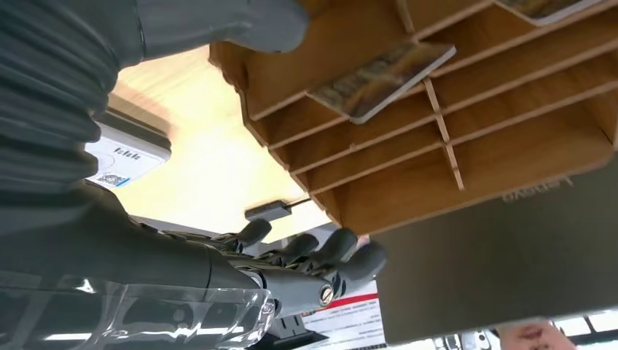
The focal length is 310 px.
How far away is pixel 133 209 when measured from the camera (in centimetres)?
44.1

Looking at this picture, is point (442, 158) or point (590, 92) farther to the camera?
point (442, 158)

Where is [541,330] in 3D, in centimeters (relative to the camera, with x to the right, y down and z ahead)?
(49.0, 31.8, 65.1)

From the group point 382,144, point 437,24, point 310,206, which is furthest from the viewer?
point 310,206

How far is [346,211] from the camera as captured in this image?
264 millimetres

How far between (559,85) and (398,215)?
129 mm

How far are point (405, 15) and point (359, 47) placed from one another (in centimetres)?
2.7

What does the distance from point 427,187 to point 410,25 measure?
12.9 centimetres

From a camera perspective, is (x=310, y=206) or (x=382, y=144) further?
(x=310, y=206)

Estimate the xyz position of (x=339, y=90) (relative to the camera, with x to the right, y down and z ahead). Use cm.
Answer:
(1.6, -4.4, 15.6)

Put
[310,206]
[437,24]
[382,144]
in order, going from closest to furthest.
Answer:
1. [437,24]
2. [382,144]
3. [310,206]

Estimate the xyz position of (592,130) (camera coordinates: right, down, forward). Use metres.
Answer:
(0.189, -0.033, 0.206)

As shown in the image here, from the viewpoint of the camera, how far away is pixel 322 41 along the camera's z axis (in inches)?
7.05

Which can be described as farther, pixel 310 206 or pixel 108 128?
pixel 310 206

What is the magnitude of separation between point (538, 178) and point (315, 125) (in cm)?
15.7

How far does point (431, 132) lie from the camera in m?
0.203

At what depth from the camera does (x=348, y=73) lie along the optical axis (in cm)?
16.4

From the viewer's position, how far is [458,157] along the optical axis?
0.788 ft

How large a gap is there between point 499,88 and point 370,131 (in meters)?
0.074

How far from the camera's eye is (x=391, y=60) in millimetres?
151

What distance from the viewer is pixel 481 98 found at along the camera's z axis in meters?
0.175

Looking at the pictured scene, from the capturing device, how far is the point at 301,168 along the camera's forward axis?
212 millimetres

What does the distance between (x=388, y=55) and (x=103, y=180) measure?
0.287 metres
